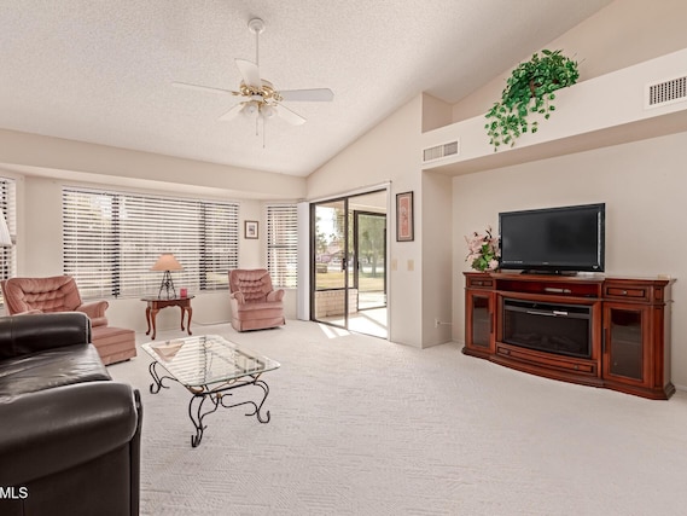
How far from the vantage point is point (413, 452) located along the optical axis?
2.26 meters

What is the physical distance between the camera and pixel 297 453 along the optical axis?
2217mm

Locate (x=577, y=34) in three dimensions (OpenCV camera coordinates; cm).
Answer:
(248, -237, 400)

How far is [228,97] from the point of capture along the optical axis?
4.03 m

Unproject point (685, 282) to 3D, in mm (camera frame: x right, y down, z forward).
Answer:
(3027, 214, 3383)

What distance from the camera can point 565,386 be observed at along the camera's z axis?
3.44m

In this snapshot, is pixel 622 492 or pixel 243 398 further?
pixel 243 398

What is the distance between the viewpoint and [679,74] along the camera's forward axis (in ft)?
9.44

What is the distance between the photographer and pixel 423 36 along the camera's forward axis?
3.61m

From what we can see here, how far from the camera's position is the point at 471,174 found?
487 cm

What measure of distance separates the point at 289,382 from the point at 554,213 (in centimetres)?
309

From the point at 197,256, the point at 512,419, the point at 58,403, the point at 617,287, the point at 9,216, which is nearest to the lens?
the point at 58,403

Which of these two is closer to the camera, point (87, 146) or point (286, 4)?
point (286, 4)

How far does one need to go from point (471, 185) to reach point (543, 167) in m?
0.88

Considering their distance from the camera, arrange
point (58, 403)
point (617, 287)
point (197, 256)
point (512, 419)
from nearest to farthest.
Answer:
point (58, 403)
point (512, 419)
point (617, 287)
point (197, 256)

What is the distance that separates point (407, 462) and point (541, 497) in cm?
68

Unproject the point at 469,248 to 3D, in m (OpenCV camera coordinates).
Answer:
(1.57, -0.12, 4.67)

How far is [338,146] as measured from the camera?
18.5 ft

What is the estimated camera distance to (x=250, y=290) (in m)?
6.05

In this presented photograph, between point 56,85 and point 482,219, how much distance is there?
4878 millimetres

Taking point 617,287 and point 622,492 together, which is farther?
point 617,287

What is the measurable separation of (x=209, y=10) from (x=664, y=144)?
13.5ft

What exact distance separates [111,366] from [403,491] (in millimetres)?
3408
